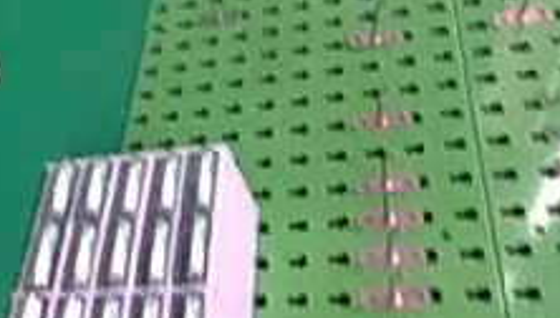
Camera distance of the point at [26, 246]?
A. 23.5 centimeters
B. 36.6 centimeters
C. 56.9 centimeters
C. 56.9 centimeters
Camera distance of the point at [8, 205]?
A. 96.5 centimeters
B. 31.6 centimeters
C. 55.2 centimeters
C. 55.2 centimeters
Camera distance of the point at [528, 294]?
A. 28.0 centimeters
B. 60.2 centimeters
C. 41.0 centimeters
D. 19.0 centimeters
B. 60.2 centimeters
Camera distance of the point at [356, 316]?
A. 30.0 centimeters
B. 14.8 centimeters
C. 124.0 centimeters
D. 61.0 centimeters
D. 61.0 centimeters
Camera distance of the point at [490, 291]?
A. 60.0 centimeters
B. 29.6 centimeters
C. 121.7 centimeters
A. 60.0 centimeters
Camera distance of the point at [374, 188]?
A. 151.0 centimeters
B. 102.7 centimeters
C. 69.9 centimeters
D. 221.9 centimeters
C. 69.9 centimeters
